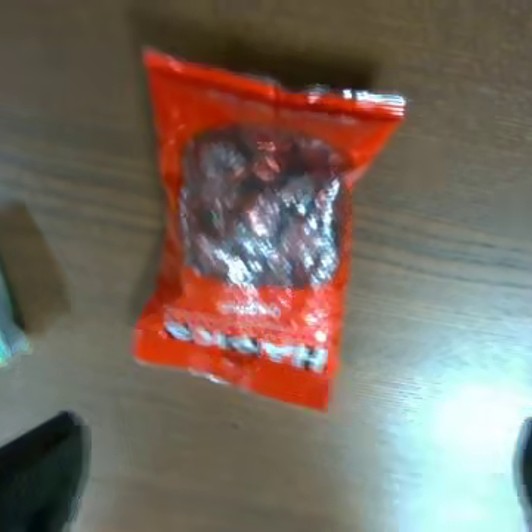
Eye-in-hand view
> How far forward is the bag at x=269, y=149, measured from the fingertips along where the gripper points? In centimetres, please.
13.6 centimeters
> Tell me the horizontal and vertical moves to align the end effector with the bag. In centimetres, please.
1.4 centimeters left / 3.0 centimeters up
